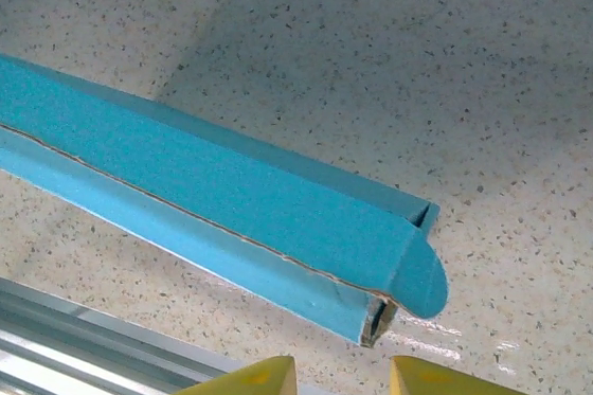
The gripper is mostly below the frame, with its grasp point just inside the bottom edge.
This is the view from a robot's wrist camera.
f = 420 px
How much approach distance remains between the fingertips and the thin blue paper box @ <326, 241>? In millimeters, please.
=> Estimated 29 millimeters.
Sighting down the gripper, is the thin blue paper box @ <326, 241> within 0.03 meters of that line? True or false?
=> True.
